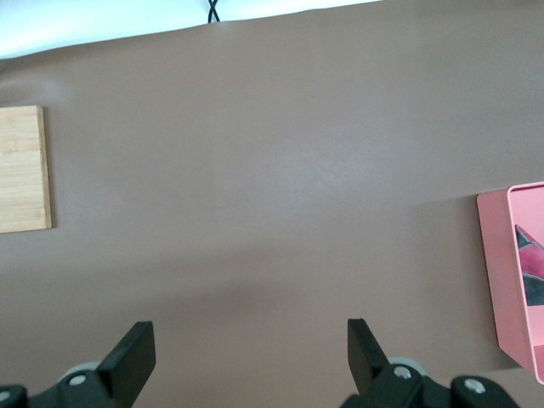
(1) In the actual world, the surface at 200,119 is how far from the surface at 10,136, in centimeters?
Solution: 36.7
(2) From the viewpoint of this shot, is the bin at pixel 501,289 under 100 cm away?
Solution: yes
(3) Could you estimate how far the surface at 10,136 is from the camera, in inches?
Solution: 24.7
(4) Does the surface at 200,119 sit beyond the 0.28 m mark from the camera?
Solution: yes
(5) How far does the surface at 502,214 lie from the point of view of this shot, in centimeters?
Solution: 54.7
